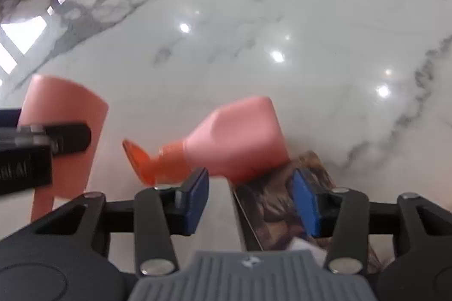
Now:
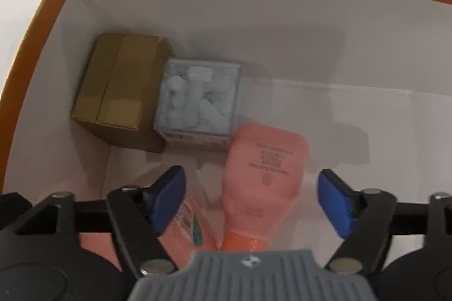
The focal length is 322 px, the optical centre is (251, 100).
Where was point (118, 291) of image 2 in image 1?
on the gripper
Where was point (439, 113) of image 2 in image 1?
out of view
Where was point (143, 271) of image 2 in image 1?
on the gripper
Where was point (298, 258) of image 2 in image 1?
on the gripper
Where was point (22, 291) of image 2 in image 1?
on the gripper
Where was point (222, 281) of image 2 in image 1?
on the gripper
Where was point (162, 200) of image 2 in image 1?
on the gripper
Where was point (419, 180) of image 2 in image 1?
out of view
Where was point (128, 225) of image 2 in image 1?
on the gripper
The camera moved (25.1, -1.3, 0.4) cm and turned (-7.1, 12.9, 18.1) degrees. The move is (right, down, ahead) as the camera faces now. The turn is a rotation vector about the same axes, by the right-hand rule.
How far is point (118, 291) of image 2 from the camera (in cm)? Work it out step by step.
In image 1: it moves with the camera, so can't triangulate
Estimated depth: about 4.6 cm
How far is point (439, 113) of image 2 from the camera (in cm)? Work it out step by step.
In image 1: out of view, so can't triangulate
Estimated depth: about 21.3 cm
